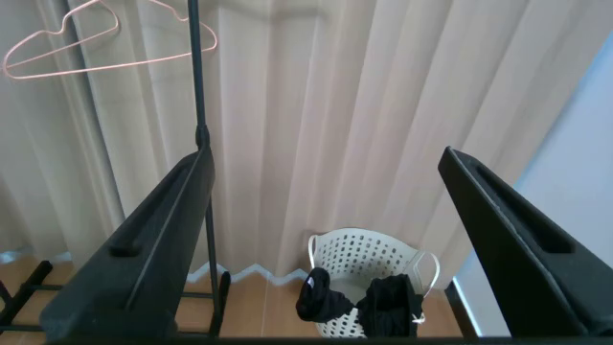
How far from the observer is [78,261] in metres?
1.29

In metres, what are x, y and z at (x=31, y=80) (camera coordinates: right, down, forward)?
(-0.789, -0.269, 0.881)

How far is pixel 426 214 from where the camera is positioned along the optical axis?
1.20 m

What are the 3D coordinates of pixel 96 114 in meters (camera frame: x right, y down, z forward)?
(-0.630, -0.178, 0.929)

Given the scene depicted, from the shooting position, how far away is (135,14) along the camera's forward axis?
2.532 ft

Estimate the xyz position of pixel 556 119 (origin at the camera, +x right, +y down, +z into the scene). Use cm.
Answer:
(78.2, -16.8, 95.5)

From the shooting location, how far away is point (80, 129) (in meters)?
0.98

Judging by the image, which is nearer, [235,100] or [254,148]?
[235,100]

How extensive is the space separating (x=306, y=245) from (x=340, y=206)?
0.940 feet

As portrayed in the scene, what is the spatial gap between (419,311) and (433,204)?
0.39m

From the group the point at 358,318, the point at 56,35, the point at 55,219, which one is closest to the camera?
the point at 56,35

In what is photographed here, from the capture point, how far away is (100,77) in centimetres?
86.5

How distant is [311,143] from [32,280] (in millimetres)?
1274

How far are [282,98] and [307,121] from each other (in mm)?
105

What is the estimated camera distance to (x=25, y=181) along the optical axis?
3.608ft

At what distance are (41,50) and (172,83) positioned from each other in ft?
1.19

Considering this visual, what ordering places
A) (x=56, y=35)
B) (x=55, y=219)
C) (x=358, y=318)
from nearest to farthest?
(x=56, y=35) → (x=358, y=318) → (x=55, y=219)

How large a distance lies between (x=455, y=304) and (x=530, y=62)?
41.36 inches

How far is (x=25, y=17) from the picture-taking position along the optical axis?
0.80 meters

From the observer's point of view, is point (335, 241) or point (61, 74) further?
point (335, 241)

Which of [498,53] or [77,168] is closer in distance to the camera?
[498,53]

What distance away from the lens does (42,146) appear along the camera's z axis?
3.238 ft

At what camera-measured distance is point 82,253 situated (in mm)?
1280
